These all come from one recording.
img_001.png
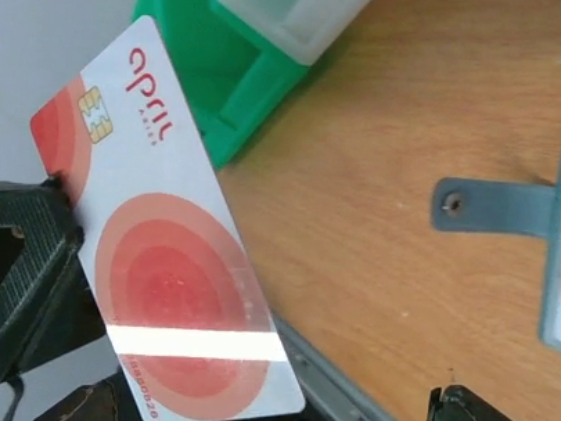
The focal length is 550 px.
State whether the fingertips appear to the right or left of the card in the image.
Right
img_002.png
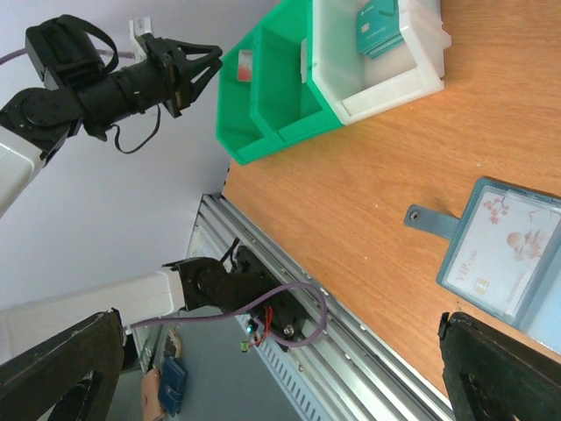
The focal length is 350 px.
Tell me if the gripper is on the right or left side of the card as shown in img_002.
Left
